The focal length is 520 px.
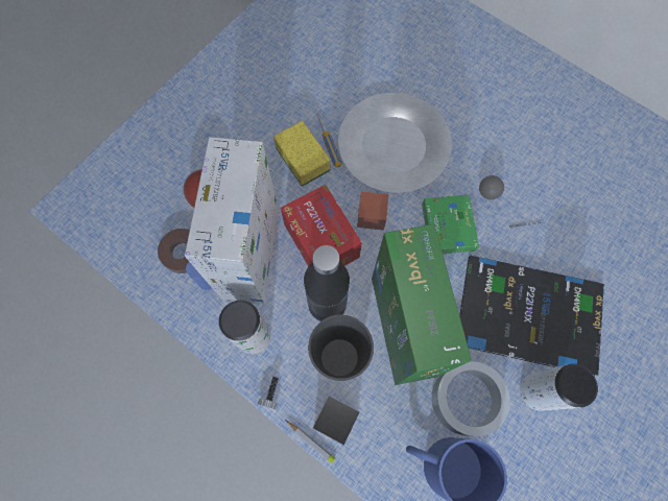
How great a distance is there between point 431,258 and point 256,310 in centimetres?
23.2

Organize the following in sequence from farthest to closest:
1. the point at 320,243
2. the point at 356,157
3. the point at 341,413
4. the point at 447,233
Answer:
the point at 356,157 > the point at 447,233 > the point at 320,243 > the point at 341,413

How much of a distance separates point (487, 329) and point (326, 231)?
11.20 inches

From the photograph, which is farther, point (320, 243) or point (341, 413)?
point (320, 243)

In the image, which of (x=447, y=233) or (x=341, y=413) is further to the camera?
(x=447, y=233)

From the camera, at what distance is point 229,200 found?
621 millimetres

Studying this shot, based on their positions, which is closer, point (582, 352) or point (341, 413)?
point (341, 413)

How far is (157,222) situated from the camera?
2.795 ft

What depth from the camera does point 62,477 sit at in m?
1.480

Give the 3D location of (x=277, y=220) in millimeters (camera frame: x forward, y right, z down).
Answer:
(844, -92, -48)

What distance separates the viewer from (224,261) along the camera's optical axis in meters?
0.604

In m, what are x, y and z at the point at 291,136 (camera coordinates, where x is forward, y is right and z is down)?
(0.859, -0.069, -0.188)

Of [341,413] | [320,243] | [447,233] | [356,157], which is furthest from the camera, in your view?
[356,157]

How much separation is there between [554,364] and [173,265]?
1.942 ft

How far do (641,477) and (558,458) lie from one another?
11.5 cm

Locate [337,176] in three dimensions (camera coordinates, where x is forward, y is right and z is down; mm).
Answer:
(880, 6, -124)

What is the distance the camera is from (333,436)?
704 mm

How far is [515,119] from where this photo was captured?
0.918m

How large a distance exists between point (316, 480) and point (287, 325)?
86.8 centimetres

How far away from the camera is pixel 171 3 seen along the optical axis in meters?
2.015

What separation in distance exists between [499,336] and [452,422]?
154mm

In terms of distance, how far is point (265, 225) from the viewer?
0.735 metres

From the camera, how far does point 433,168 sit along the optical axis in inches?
34.34
